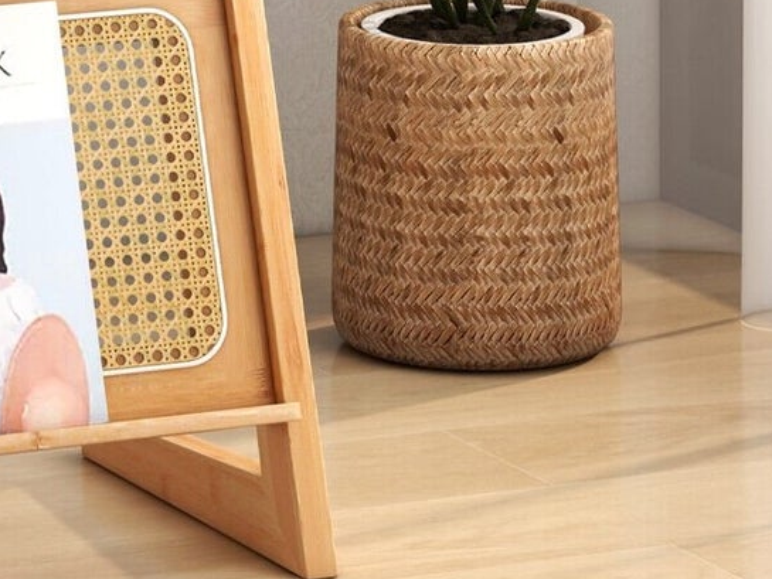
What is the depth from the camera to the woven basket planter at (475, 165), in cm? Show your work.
Edges: (418, 4), (418, 368)
Actual size across the view ≈ 35.5 cm
Apparent size = 368 − 4 = 364 px
Focal length ≈ 6150 px
Distance from the camera = focal length × actual size ÷ apparent size = 6150 × 35.5 ÷ 364 = 599.8 cm
